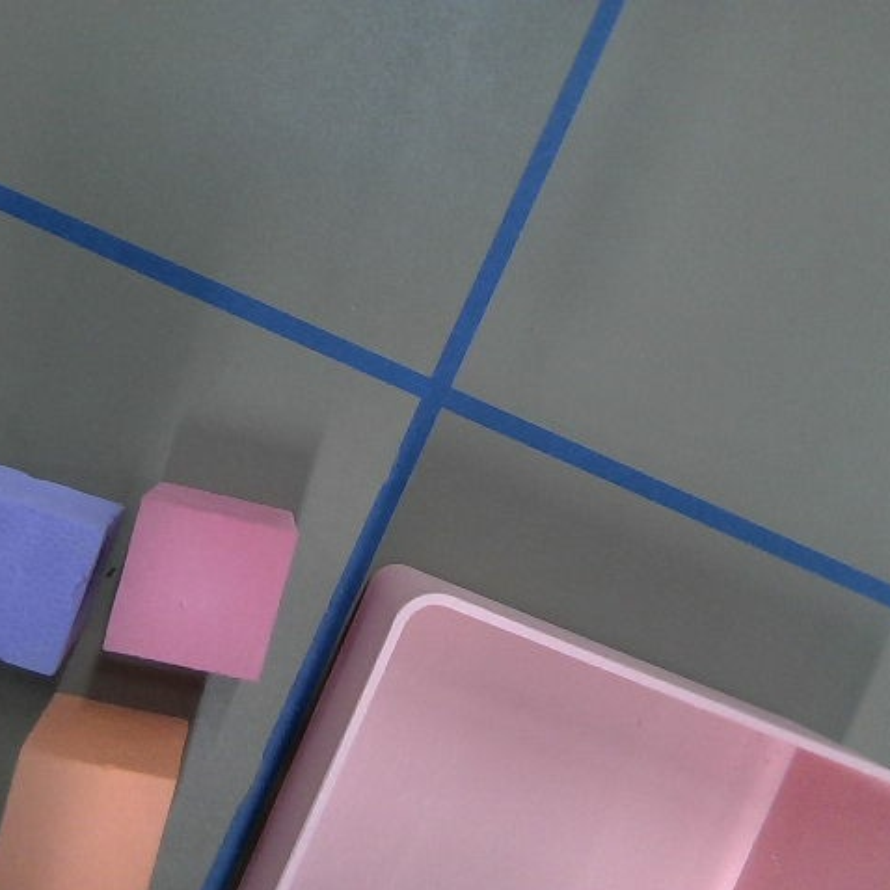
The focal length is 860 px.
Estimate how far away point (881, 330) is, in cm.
40.1
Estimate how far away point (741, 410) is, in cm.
39.7
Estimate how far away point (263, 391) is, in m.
0.375
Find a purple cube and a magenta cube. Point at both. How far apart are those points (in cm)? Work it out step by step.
Purple cube: pixel (15, 544), depth ≈ 31.2 cm
Magenta cube: pixel (207, 568), depth ≈ 32.0 cm
Gap across the image ≈ 6.9 cm
Depth gap = 32.0 - 31.2 = 0.8 cm
Distance = √(gap across the image² + depth gap²) = √(6.9² + 0.8²) = 6.9 cm
